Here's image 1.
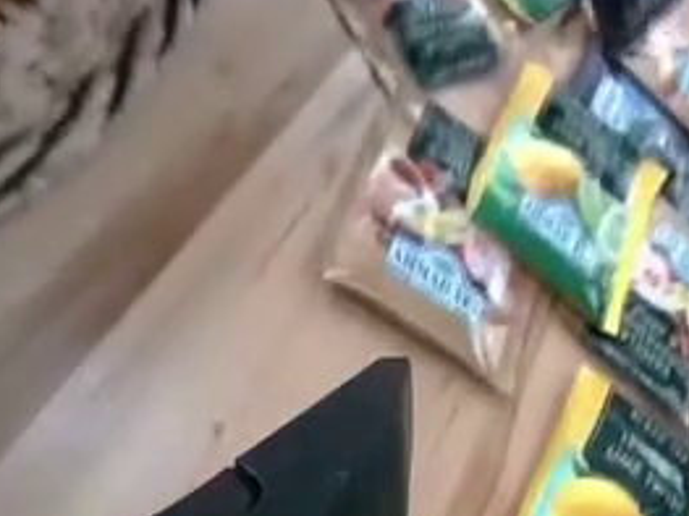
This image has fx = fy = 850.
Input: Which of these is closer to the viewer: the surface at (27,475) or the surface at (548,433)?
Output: the surface at (27,475)
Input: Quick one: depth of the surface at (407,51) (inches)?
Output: It's about 10.5 inches away.
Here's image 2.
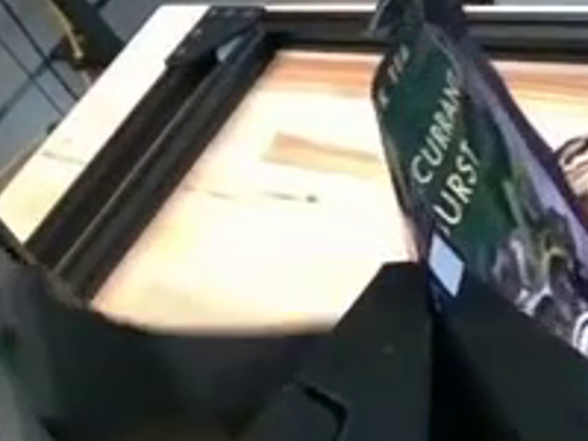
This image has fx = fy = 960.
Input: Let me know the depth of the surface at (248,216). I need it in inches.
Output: 21.9 inches.
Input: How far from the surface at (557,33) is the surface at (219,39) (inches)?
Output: That's roughly 10.4 inches.
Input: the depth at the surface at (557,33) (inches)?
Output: It's about 19.4 inches away.
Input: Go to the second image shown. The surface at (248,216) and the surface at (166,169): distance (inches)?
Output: Close to 3.4 inches.
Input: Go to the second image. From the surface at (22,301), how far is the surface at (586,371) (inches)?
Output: Just about 3.6 inches.
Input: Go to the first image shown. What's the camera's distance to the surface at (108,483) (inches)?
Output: Estimated at 7.0 inches.
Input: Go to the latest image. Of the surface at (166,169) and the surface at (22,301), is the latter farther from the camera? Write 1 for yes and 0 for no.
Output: 0
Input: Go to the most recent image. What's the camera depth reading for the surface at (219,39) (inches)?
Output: About 26.4 inches from the camera.
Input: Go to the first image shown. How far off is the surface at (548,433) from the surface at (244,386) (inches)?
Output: Straight line: 3.5 inches.
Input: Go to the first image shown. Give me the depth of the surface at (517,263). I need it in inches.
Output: I'd estimate 9.8 inches.
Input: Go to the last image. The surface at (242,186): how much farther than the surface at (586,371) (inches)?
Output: Just about 19.8 inches.
